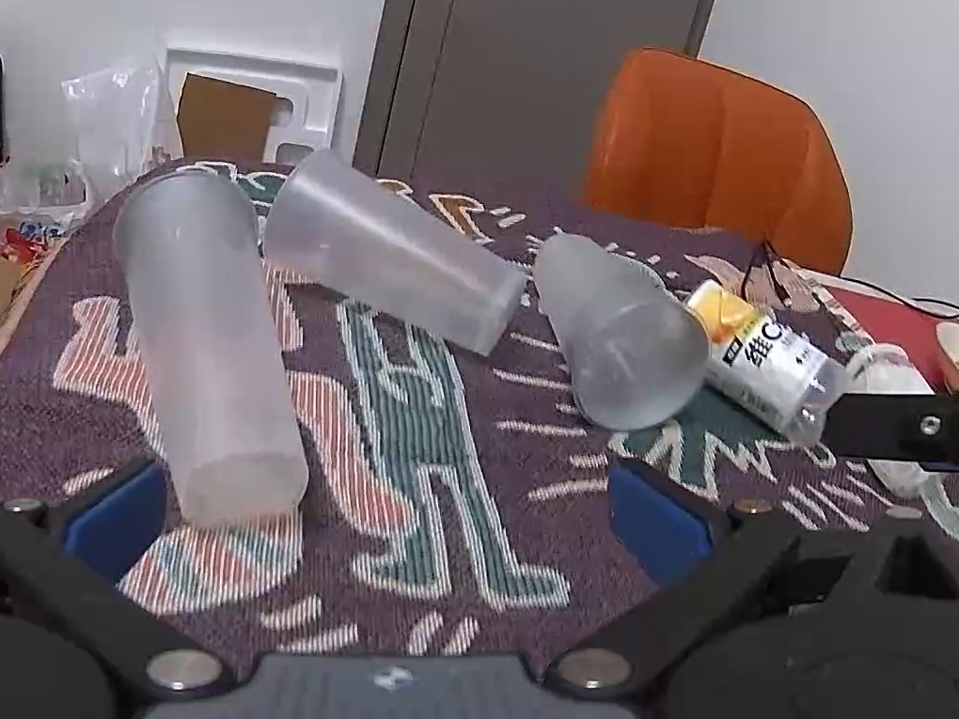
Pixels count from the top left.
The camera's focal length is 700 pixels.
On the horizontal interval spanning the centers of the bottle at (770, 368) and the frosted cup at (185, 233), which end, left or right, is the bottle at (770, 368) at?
right
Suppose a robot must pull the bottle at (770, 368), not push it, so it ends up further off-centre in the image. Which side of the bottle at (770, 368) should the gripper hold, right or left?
right
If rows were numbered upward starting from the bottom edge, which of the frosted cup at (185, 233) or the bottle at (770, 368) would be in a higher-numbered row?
the frosted cup
